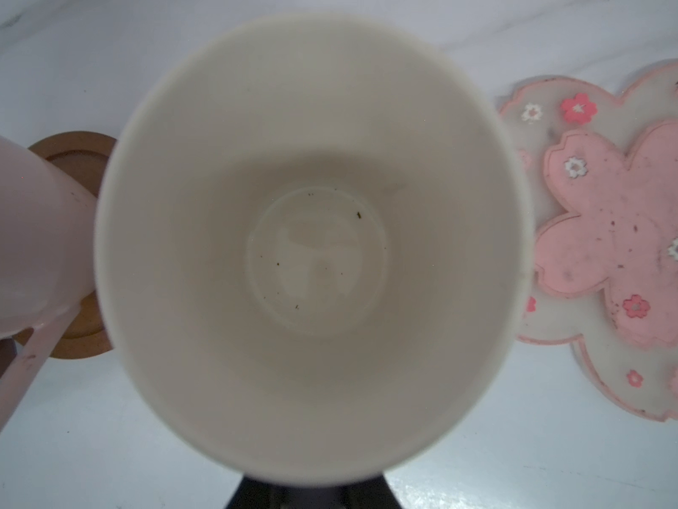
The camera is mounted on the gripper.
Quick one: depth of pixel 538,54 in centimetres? 15.1
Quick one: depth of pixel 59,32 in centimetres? 14.8
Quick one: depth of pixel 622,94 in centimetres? 14.9
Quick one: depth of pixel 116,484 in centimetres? 14.2
